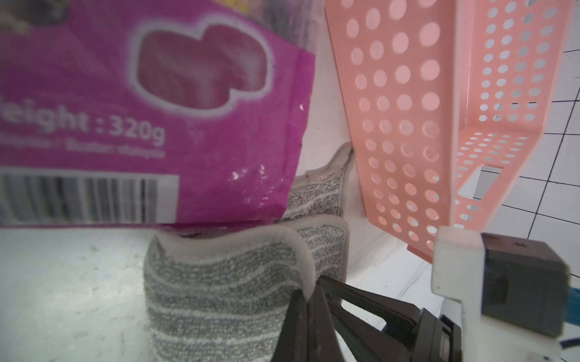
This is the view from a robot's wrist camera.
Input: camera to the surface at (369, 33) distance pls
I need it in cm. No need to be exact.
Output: 12
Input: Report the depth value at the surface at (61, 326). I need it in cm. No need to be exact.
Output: 9
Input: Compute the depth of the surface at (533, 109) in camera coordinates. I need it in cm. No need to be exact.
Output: 24
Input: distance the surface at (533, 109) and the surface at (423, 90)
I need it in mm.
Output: 260
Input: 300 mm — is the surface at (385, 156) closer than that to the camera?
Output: Yes
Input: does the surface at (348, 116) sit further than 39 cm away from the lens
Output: No
